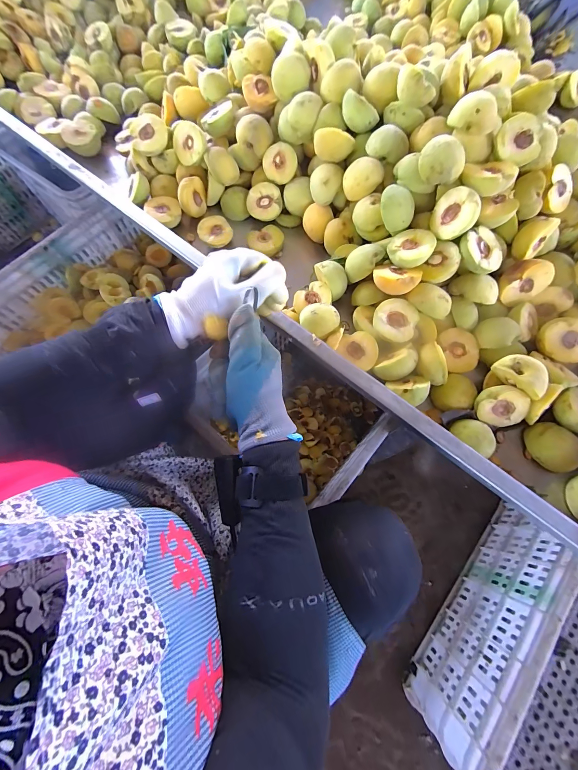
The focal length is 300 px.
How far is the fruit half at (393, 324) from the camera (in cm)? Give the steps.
Endpoints: (372, 320), (419, 320)
Actual span ≈ 6.3 cm
Span in the image = 419 - 372 = 47 px
Depth = focal length · actual span / span in the image = 300 · 6.3 / 47 = 40.2 cm
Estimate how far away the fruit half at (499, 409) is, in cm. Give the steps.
Endpoints: (473, 404), (530, 404)
Actual span ≈ 7.2 cm
Span in the image = 530 - 473 = 57 px
Depth = focal length · actual span / span in the image = 300 · 7.2 / 57 = 37.9 cm
